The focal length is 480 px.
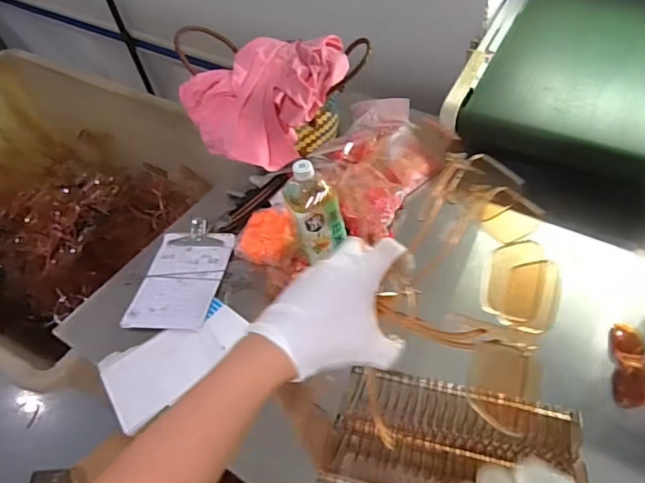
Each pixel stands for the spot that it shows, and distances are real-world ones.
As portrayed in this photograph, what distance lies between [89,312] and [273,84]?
0.544 meters

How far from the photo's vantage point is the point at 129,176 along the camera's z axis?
6.477 feet

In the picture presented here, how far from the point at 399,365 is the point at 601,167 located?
53.4cm

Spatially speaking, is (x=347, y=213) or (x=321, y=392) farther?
(x=347, y=213)

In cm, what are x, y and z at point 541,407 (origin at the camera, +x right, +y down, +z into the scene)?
(28.7, 21.7, 59.3)

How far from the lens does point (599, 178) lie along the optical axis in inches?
33.74

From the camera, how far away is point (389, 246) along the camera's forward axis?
41.0cm

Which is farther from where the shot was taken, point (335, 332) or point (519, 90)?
point (519, 90)

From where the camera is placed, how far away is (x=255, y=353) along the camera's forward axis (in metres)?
0.371

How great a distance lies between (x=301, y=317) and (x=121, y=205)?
133.2 cm

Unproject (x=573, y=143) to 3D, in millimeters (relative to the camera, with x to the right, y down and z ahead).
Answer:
(488, -190, 872)

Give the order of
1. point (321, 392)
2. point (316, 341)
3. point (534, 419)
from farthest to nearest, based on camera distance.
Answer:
point (321, 392)
point (534, 419)
point (316, 341)

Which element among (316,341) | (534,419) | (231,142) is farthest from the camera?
(231,142)

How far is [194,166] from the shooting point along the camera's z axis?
172.0 cm

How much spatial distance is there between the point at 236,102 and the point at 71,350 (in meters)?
0.543

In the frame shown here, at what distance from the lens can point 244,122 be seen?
867 millimetres

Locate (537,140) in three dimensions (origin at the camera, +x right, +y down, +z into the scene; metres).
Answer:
(0.431, -0.203, 0.908)

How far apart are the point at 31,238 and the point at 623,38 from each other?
1.732m

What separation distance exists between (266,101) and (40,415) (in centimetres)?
155.5

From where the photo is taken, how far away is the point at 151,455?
0.352 meters

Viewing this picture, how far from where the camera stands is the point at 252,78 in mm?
918

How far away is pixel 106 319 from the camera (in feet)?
3.153
